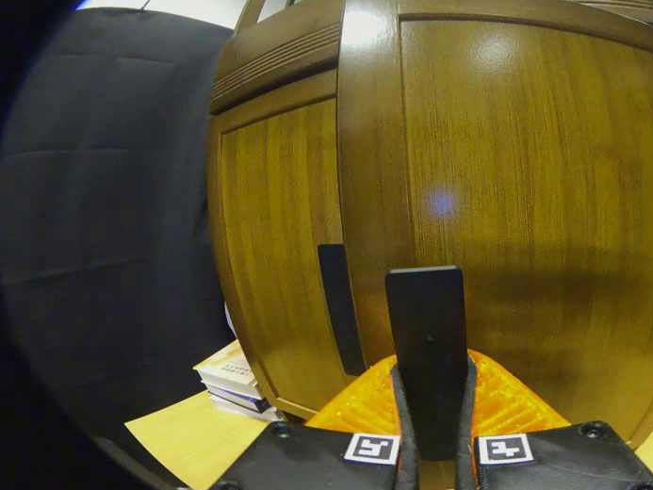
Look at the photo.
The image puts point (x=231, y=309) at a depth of 406 mm.
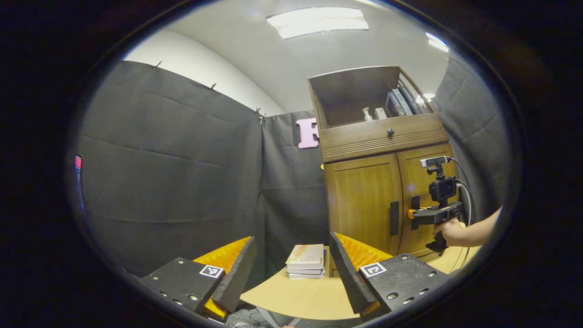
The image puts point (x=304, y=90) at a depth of 2266 mm.
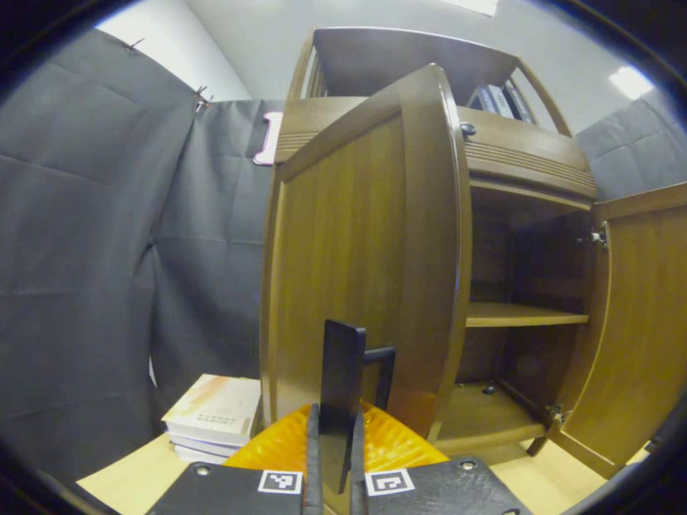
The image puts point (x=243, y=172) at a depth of 1037 mm.
